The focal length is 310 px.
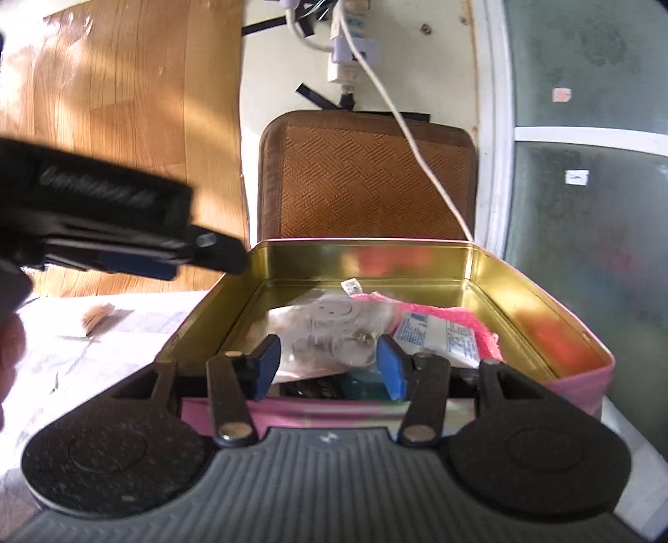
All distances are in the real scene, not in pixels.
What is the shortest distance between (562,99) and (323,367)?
44.5cm

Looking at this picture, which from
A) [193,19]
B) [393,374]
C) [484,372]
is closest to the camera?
[484,372]

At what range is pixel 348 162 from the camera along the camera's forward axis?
44.3 centimetres

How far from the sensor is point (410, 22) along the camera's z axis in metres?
0.399

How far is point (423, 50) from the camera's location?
1.380 ft

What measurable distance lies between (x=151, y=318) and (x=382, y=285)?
313 millimetres

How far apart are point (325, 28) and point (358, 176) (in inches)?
10.11

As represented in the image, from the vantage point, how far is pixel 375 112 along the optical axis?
1.459 feet

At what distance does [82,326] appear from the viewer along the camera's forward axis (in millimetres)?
281

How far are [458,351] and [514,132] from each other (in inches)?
15.80

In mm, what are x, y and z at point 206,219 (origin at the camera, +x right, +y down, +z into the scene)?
(-190, -78, 468)

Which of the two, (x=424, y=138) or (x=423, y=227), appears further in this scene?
(x=423, y=227)

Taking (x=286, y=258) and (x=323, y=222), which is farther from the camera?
(x=323, y=222)

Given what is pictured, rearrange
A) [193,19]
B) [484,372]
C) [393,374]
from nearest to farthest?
[484,372]
[393,374]
[193,19]

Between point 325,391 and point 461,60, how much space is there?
56.8cm

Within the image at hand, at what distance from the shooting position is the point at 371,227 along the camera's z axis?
49.3cm

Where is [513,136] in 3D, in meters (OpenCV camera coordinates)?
(0.300, -0.211, 0.401)

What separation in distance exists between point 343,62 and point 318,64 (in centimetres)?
7.1

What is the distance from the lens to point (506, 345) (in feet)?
0.920

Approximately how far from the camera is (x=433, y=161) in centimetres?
45.7

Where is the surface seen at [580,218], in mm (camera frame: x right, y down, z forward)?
(326, -64, 296)

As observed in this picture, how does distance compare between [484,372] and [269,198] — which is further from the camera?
[269,198]

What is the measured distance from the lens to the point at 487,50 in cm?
39.0
